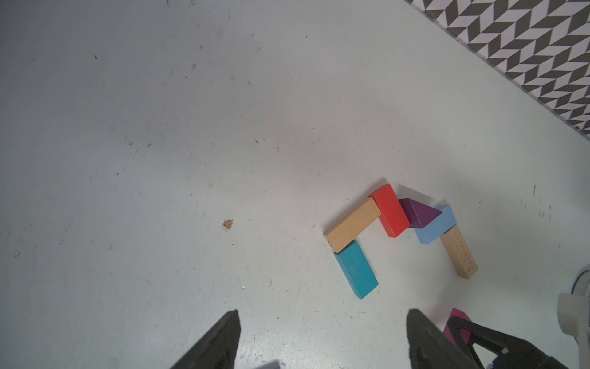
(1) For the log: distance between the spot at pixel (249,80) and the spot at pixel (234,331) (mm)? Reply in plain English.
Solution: Around 243 millimetres.
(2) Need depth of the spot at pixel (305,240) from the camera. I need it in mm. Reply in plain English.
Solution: Maybe 247 millimetres.
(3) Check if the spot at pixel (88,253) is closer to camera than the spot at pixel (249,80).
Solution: Yes.
